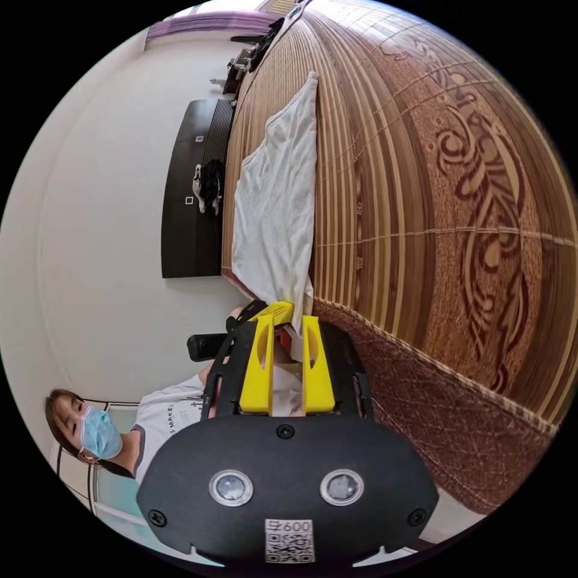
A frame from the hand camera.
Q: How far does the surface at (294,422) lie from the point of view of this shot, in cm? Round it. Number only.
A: 5
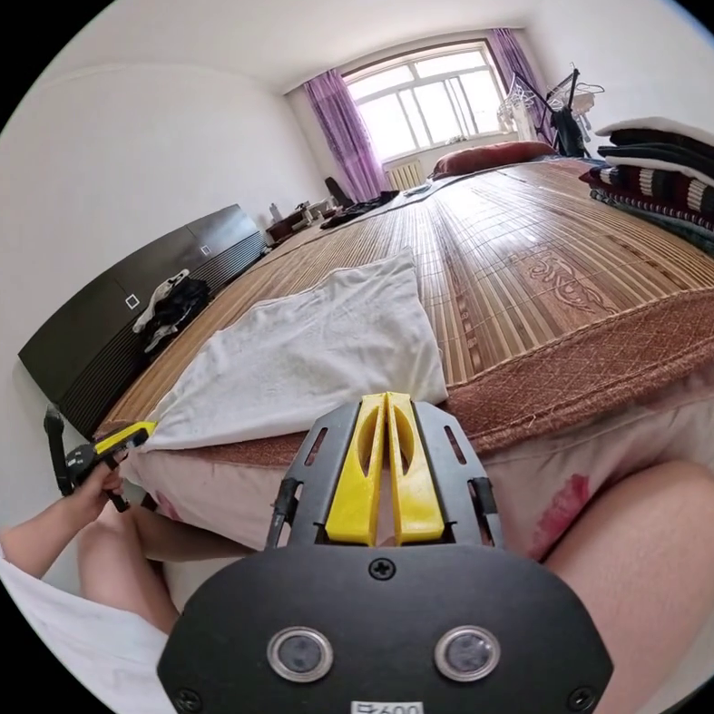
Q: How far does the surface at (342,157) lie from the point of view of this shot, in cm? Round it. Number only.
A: 329
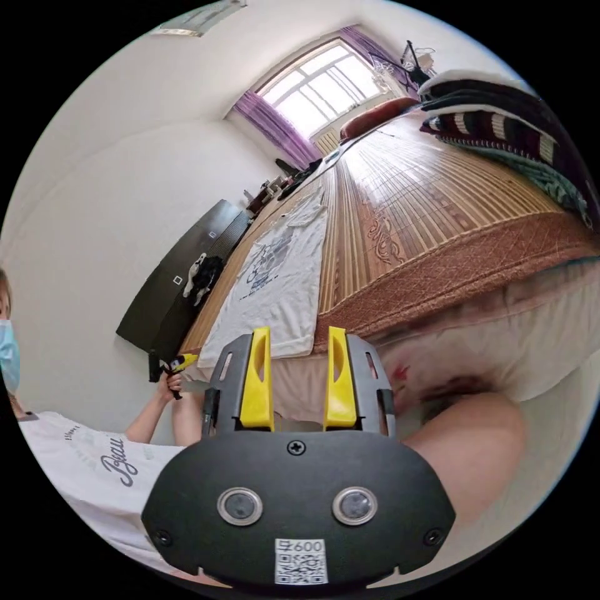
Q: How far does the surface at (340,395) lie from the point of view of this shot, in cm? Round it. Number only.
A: 7
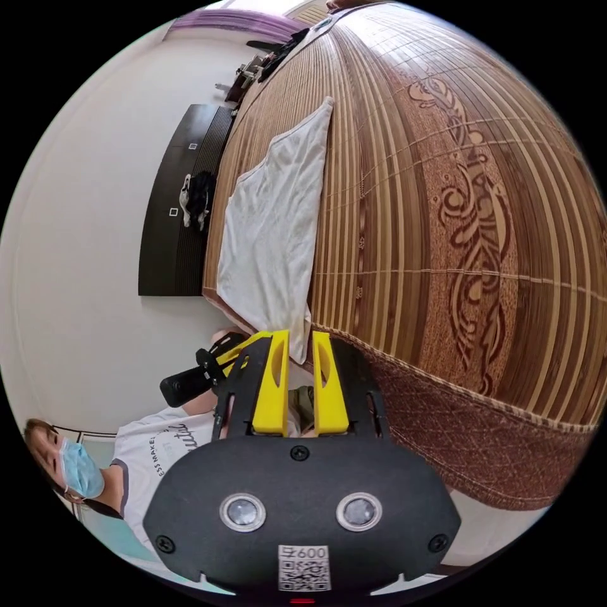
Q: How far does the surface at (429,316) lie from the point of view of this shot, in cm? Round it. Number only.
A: 10
